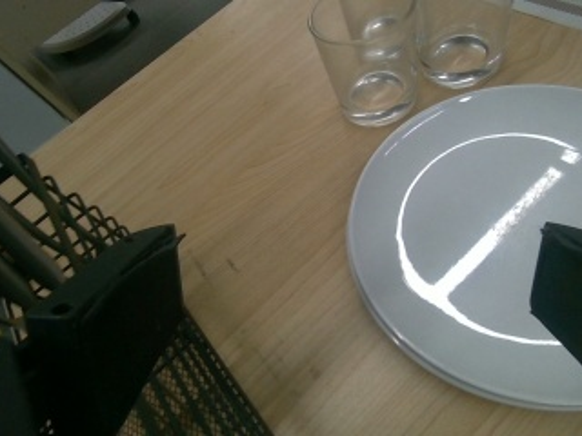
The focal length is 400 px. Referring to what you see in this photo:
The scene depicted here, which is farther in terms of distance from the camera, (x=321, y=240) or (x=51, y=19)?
(x=51, y=19)

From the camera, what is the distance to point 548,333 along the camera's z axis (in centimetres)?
19.4

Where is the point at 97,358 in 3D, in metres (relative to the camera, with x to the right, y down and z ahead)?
(-0.031, 0.022, 0.064)

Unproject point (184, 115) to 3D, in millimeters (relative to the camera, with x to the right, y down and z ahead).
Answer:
(-107, -104, 404)

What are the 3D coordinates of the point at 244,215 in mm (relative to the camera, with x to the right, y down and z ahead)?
(-36, -2, 314)

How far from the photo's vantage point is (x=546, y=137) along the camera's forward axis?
249 mm

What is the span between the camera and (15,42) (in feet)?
4.109

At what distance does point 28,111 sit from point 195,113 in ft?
4.118

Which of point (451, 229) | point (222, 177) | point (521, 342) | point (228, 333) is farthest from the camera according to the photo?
point (222, 177)

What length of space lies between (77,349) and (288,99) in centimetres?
33.3

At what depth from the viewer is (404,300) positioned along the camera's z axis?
0.221 meters

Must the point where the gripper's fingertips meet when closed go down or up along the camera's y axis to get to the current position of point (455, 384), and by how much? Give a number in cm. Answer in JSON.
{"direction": "down", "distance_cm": 7.6}

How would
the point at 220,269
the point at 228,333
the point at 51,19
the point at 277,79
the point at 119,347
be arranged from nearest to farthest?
the point at 119,347
the point at 228,333
the point at 220,269
the point at 277,79
the point at 51,19

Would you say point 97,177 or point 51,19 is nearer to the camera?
point 97,177

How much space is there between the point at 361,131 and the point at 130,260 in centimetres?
26.9

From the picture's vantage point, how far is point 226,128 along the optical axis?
37.4 cm

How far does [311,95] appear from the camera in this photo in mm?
358

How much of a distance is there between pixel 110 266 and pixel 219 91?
0.360 m

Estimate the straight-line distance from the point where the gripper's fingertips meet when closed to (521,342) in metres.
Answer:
0.143

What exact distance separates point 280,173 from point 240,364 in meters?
0.149

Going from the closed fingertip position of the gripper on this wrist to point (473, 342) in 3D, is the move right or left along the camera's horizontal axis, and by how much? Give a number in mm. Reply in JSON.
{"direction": "right", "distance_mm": 79}

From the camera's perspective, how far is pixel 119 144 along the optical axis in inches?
16.31

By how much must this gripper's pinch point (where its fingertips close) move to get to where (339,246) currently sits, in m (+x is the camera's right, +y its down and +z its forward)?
(0.017, 0.012, 0.160)

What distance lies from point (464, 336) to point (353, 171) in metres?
0.145

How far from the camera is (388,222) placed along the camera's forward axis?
25.4cm

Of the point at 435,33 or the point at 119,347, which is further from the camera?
the point at 435,33

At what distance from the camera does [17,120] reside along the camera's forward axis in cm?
134.9
